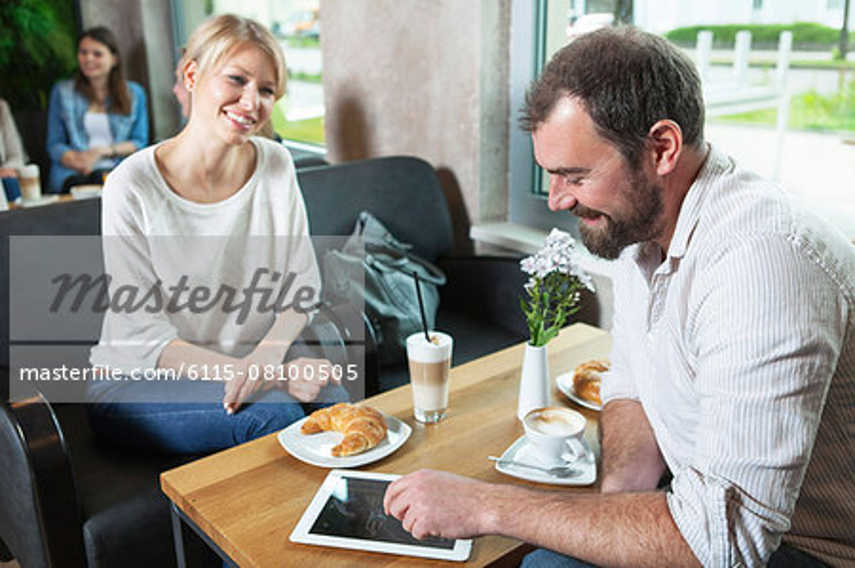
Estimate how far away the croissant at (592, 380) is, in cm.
147.8
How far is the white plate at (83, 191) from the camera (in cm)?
293.0
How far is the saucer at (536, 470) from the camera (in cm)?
123.1
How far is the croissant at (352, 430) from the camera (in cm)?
128.6
